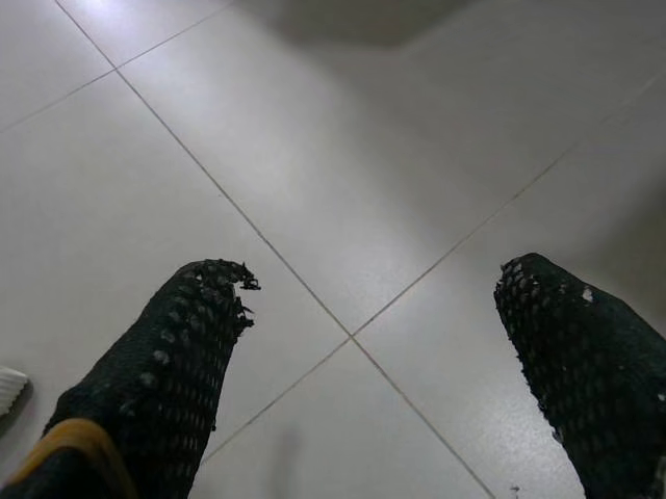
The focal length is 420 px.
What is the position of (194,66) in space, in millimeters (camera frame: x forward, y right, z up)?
(659, -219, 280)

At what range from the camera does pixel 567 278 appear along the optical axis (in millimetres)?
83

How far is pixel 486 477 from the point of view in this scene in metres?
0.365

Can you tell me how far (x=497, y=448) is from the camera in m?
0.373

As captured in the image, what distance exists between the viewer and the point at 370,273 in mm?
464

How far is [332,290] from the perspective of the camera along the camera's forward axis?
1.511 feet

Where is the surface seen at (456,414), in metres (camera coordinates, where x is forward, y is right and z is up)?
(0.388, 0.110, -0.153)

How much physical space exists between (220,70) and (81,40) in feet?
0.943

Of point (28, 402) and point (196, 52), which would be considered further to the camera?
point (196, 52)

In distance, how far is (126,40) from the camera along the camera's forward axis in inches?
28.11

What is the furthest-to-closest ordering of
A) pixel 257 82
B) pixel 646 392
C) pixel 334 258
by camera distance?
pixel 257 82, pixel 334 258, pixel 646 392

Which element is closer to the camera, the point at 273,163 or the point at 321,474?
the point at 321,474

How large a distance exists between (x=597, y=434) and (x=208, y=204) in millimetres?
509

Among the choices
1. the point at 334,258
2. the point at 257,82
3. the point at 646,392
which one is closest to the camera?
the point at 646,392

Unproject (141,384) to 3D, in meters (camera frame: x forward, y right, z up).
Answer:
(0.061, -0.028, -0.020)

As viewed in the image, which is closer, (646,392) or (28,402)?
(646,392)

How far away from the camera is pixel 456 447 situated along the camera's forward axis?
0.377 metres

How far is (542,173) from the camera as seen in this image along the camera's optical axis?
49.0 cm

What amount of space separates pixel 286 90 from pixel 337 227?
23.6 centimetres

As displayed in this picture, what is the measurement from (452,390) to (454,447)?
4.8 centimetres

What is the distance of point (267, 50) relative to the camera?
0.651 meters

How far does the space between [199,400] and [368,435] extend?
1.145 ft

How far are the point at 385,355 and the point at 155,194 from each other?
35.0 cm
